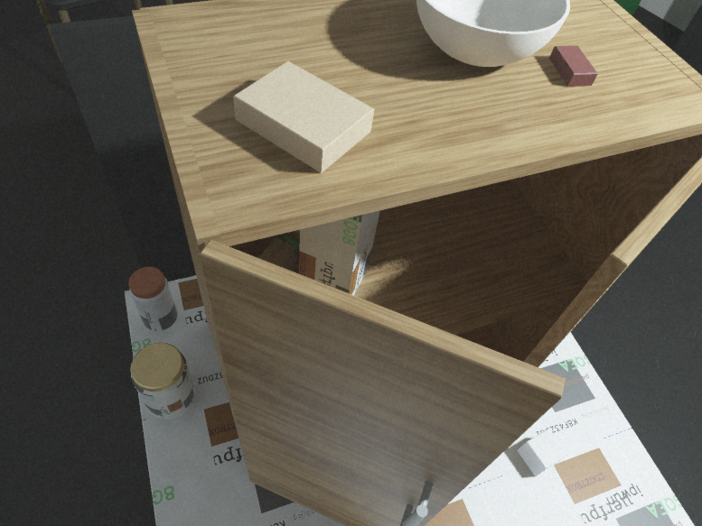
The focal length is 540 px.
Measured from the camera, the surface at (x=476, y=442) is 42.3 centimeters away.
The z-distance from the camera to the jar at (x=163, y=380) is 80.3 centimeters.
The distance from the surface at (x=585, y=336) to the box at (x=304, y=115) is 162.9 centimeters.
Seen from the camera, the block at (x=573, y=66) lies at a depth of 51.0 centimeters.
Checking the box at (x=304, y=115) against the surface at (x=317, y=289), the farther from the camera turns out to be the box at (x=304, y=115).
